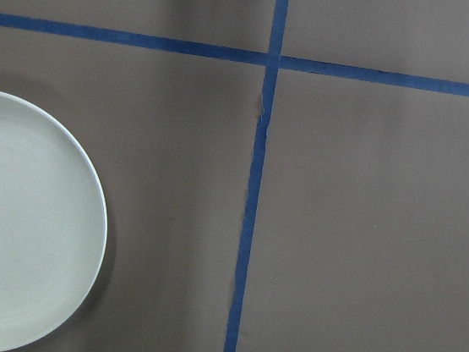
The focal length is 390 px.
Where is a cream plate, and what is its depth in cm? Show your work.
Pixel: (35, 225)
Endpoints: (50, 115), (50, 332)
Size in pixels = 332 − 115 = 217 px
Actual size ≈ 17.0 cm
Depth = focal length × actual size ÷ size in pixels = 390 × 17.0 ÷ 217 = 30.6 cm
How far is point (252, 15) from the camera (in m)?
0.31
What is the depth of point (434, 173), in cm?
32.2
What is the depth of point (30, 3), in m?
0.31
